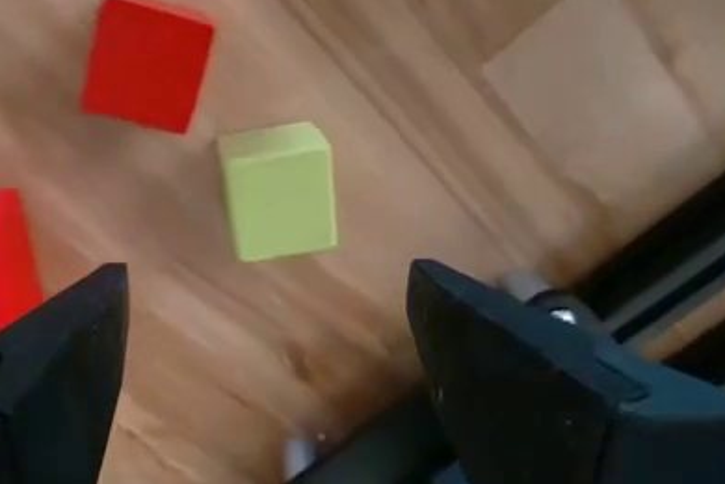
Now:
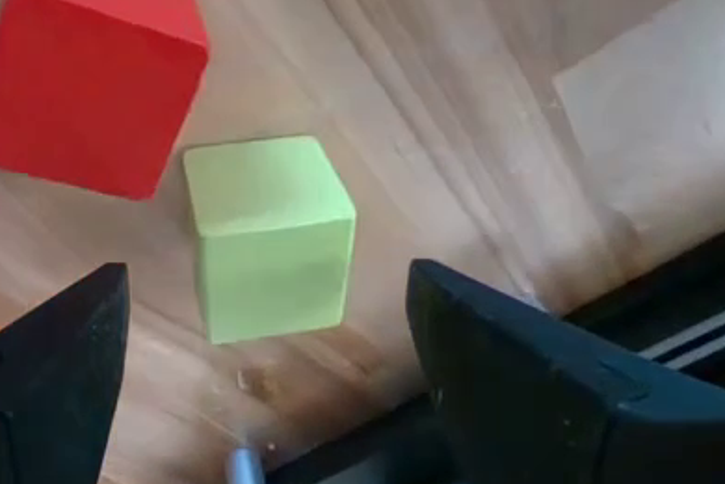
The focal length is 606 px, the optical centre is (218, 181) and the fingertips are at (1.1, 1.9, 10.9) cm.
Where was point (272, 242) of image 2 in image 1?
[274, 167]
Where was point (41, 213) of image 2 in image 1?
[119, 192]
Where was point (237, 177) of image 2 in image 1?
[252, 141]
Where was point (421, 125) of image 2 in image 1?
[389, 112]
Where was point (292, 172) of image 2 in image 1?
[291, 135]
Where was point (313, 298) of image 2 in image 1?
[312, 218]
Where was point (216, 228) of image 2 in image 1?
[234, 160]
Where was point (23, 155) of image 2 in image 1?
[110, 101]
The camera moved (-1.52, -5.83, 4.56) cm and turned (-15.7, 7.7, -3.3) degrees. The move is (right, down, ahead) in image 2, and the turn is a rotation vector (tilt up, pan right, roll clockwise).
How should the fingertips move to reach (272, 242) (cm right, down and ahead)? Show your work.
Match in image 1: (274, 167)
Lens distortion: small
Corrected for the turn = (274, 167) rotated by (15.7, -7.7, 3.3) degrees = (198, -3)
Shift in y = -3 - 242 = -245 px
Pixels from centre = -3 - 181 = -184 px
Depth = (focal length * move down - pixels from centre * move ahead) / shift = (606 * (-5.83) - (-184) * 4.56) / (-245) = (-3532.98 - (-839.04)) / (-245) = -2693.94 / (-245) = 11.0 cm
Right of the camera = (x - centre x) * depth / focal length = (272 - 218) * 11.0 / 606 = 1.0 cm
Down from the camera = (y - centre y) * depth / focal length = (242 - 181) * 11.0 / 606 = 1.1 cm
Offset = (right, down, depth) - fingertips = (1.0, 1.1, 11.0) - (1.1, 1.9, 10.9) = (-0.1, -0.8, 0.1) cm
Between the fingers? yes
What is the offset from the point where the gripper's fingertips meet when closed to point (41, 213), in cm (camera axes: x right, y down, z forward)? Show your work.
Match in image 1: (119, 192)
Lens distortion: small
Corrected for the turn = (119, 192) rotated by (15.7, -7.7, 3.3) degrees = (32, 11)
Shift in y = 11 - 213 = -202 px
Pixels from centre = 11 - 181 = -170 px
Depth = (focal length * move down - pixels from centre * move ahead) / shift = (606 * (-5.83) - (-170) * 4.56) / (-202) = (-3532.98 - (-775.2)) / (-202) = -2757.78 / (-202) = 13.7 cm
Right of the camera = (x - centre x) * depth / focal length = (41 - 218) * 13.7 / 606 = -4.0 cm
Down from the camera = (y - centre y) * depth / focal length = (213 - 181) * 13.7 / 606 = 0.7 cm
Offset = (right, down, depth) - fingertips = (-4.0, 0.7, 13.7) - (1.1, 1.9, 10.9) = (-5.1, -1.2, 2.8) cm
Between the fingers? no
